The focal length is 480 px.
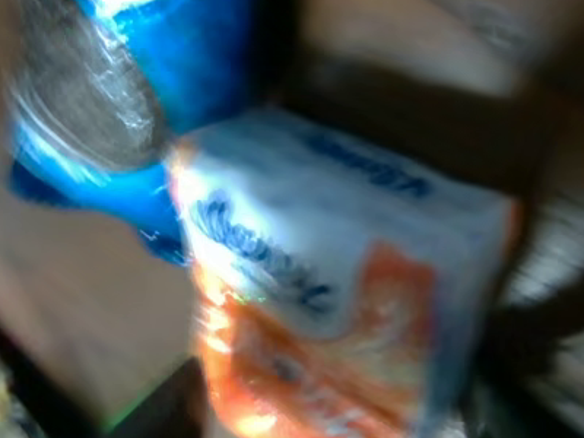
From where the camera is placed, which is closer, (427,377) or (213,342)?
(427,377)

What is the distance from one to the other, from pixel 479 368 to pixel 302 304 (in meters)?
0.032

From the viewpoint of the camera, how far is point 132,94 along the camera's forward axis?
0.237 ft

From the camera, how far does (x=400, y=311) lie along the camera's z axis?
0.215 feet

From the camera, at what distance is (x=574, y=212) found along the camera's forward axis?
0.219 feet

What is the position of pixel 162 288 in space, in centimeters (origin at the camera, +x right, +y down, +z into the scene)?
(-4.7, 2.5, 17.5)

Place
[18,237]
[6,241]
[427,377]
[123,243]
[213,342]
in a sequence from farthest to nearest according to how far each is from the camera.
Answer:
[6,241]
[18,237]
[123,243]
[213,342]
[427,377]

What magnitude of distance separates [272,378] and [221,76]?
0.053 metres

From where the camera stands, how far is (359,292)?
66 millimetres

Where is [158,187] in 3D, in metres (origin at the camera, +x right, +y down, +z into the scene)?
(-0.025, -0.006, 0.090)

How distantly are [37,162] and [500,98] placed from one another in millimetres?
89

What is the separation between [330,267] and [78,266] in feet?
0.633

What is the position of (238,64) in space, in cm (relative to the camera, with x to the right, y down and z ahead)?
(-0.8, -2.4, 7.4)

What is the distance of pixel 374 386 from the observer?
0.242ft

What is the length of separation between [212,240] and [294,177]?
1.7 centimetres

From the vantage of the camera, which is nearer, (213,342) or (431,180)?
(431,180)

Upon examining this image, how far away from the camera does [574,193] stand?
6.6cm

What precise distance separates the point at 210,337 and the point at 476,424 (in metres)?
0.049

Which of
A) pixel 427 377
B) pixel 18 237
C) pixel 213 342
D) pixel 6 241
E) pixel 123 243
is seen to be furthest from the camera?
pixel 6 241

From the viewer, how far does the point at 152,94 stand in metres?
0.071

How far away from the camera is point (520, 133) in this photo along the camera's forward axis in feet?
0.218

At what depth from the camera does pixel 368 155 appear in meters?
0.076
